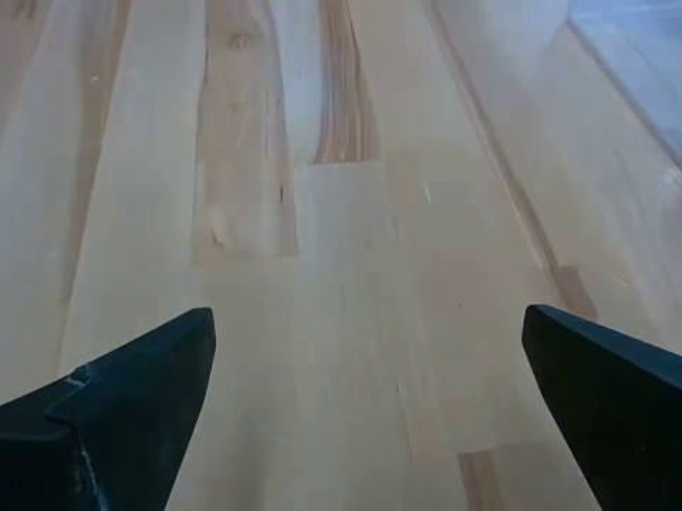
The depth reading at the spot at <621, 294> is 18.1cm.
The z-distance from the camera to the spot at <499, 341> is 16.8cm.
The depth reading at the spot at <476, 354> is 16.6cm.
